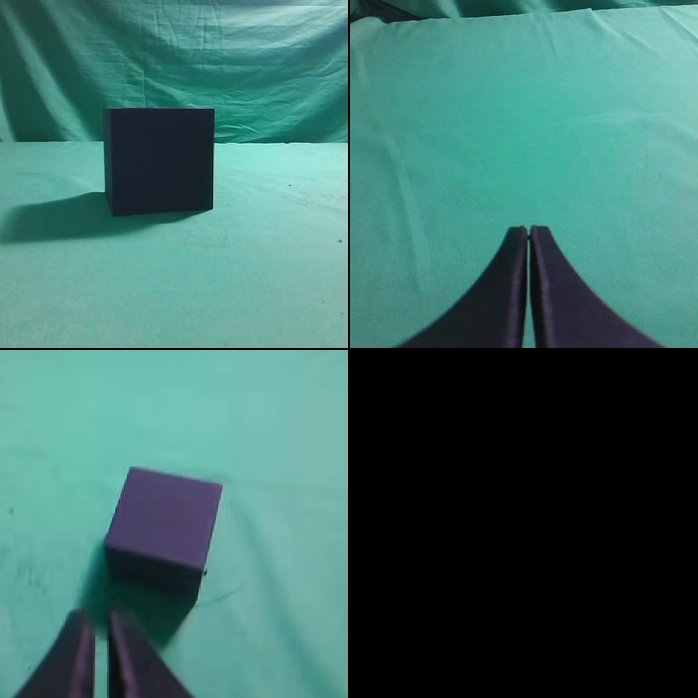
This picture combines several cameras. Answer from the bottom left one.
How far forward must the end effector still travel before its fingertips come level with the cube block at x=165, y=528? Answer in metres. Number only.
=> 0.149
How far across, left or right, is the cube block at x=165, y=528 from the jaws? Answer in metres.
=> right 0.041
